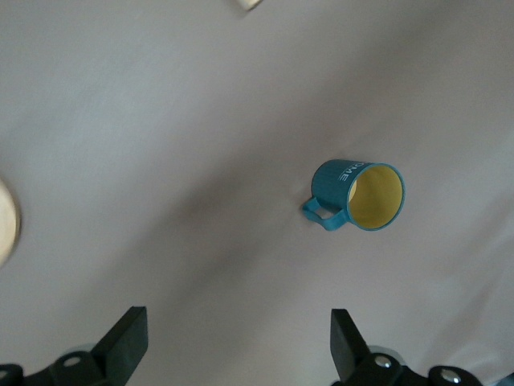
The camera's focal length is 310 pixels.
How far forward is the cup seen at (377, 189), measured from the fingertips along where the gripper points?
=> 24 centimeters
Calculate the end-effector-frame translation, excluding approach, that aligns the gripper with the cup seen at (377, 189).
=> Right by 16 centimeters; up by 5 centimeters
